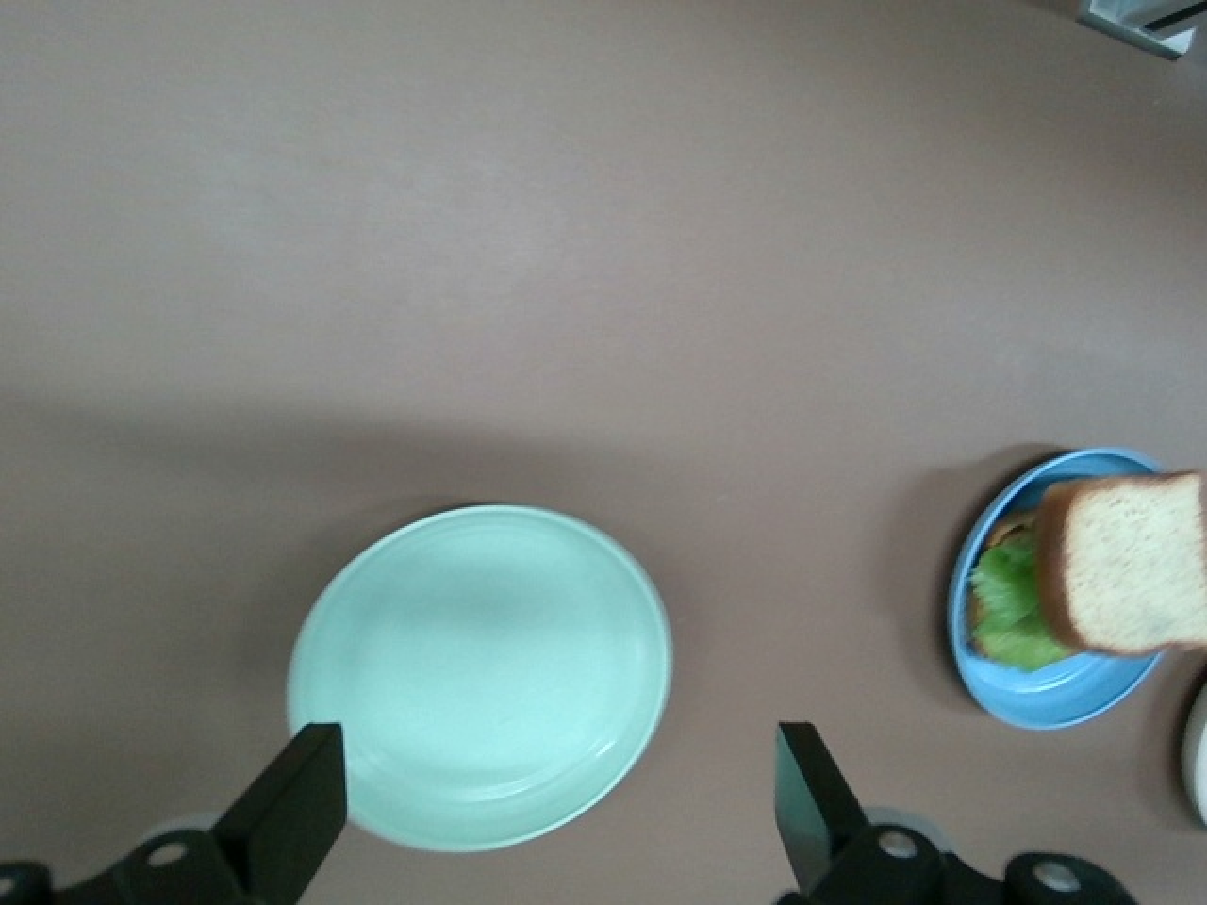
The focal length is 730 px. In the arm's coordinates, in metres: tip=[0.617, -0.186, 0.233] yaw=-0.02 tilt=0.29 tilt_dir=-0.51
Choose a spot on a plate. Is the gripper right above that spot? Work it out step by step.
Plate: at (487, 649)
Where the gripper would land: (474, 480)
Offset right in the image ~ 0.001 m
Offset up in the image ~ -0.096 m
Image right, in the arm's axes = (cos(yaw), sin(yaw)) = (cos(-0.02), sin(-0.02)) = (1.000, -0.020)
Image up, in the arm's axes = (-sin(yaw), cos(yaw)) = (0.020, 1.000)
Move = offset right * image right + offset up * image up = 0.001 * (1.000, -0.020) + (-0.096) * (0.020, 1.000) = (-0.001, -0.096) m
New position = tip + move = (0.617, -0.186) + (-0.001, -0.096) = (0.616, -0.282) m
Distance to move = sqrt((-0.001)**2 + (-0.096)**2) = 0.096 m
Lined up (within 0.02 m)? 0.096 >= 0.02, so no
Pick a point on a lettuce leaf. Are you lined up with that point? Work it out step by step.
Lettuce leaf: at (1011, 636)
Where the gripper would land: (474, 480)
Offset right in the image ~ 0.335 m
Offset up in the image ~ -0.122 m
Image right, in the arm's axes = (cos(yaw), sin(yaw)) = (cos(-0.02), sin(-0.02)) = (1.000, -0.020)
Image up, in the arm's axes = (-sin(yaw), cos(yaw)) = (0.020, 1.000)
Move = offset right * image right + offset up * image up = 0.335 * (1.000, -0.020) + (-0.122) * (0.020, 1.000) = (0.333, -0.129) m
New position = tip + move = (0.617, -0.186) + (0.333, -0.129) = (0.950, -0.315) m
Distance to move = sqrt(0.333**2 + (-0.129)**2) = 0.357 m
Lined up (within 0.02 m)? 0.357 >= 0.02, so no
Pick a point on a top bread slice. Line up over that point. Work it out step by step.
Top bread slice: at (1121, 542)
Where the gripper would land: (474, 480)
Offset right in the image ~ 0.371 m
Offset up in the image ~ -0.051 m
Image right, in the arm's axes = (cos(yaw), sin(yaw)) = (cos(-0.02), sin(-0.02)) = (1.000, -0.020)
Image up, in the arm's axes = (-sin(yaw), cos(yaw)) = (0.020, 1.000)
Move = offset right * image right + offset up * image up = 0.371 * (1.000, -0.020) + (-0.051) * (0.020, 1.000) = (0.370, -0.058) m
New position = tip + move = (0.617, -0.186) + (0.370, -0.058) = (0.987, -0.244) m
Distance to move = sqrt(0.370**2 + (-0.058)**2) = 0.375 m
Lined up already (within 0.02 m)? 0.375 >= 0.02, so no
